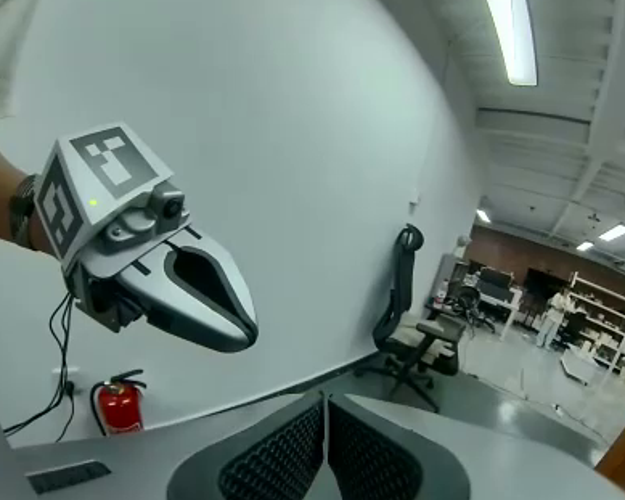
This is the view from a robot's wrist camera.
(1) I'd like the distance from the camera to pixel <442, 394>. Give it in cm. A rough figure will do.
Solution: 156
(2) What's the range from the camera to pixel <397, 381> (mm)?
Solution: 1441
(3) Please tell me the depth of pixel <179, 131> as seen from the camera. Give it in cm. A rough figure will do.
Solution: 62
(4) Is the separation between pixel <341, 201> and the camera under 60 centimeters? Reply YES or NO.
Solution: NO
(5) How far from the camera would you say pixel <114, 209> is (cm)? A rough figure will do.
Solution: 13
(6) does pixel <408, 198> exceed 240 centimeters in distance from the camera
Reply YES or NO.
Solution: NO
